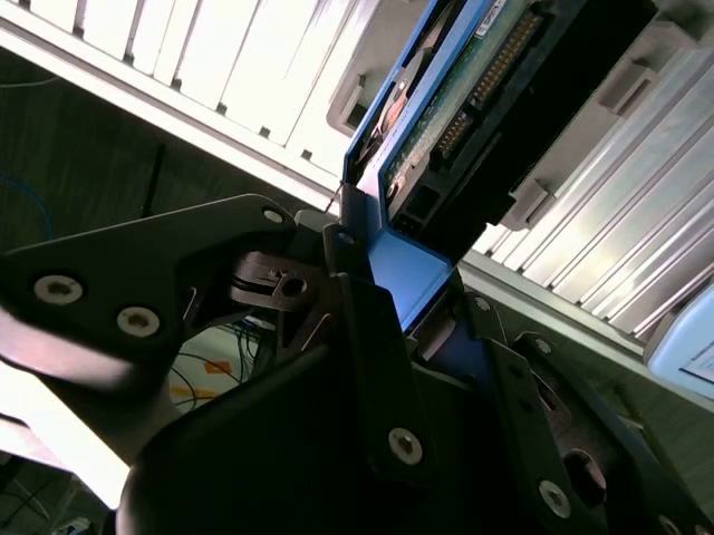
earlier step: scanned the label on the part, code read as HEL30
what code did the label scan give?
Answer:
HEL30
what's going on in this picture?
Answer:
a black robot gripper is at a blue-framed piece of computer hardware, with a silvery ribbed surface behind it.
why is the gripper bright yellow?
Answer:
it isn't yellow, the gripper is black.
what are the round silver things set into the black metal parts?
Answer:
screws or bolts
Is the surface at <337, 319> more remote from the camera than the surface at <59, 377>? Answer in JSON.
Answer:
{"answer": true}
